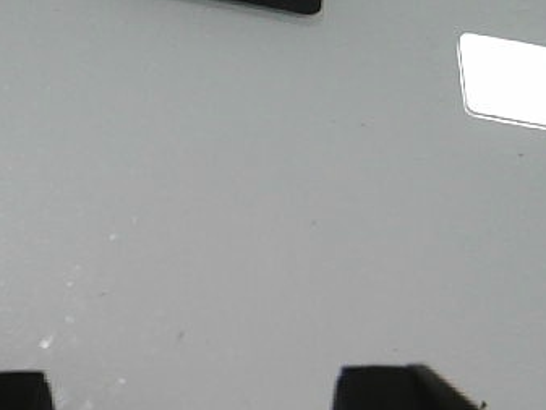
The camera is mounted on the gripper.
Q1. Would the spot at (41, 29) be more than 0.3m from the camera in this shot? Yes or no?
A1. Yes

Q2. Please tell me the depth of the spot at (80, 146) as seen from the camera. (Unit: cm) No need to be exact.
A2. Roughly 44cm

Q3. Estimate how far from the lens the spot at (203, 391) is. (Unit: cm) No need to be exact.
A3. Roughly 37cm

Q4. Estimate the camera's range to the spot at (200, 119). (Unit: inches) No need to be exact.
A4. Roughly 19in

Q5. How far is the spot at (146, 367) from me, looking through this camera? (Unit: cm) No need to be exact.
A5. Roughly 37cm

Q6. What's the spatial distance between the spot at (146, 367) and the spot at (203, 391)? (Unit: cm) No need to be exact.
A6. Roughly 3cm

